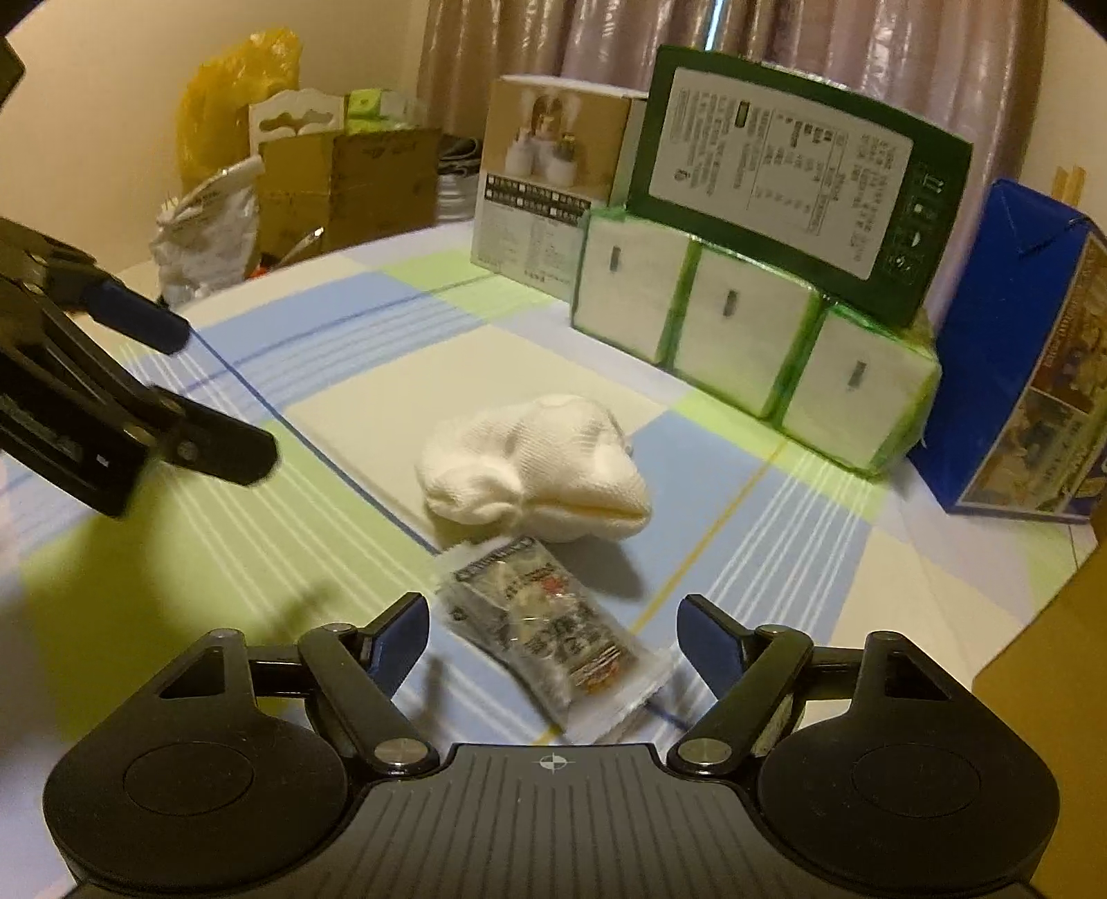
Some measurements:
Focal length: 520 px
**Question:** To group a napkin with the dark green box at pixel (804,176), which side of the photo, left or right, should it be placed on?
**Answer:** Right

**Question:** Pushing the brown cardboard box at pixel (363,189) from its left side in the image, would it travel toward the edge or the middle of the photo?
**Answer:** The middle

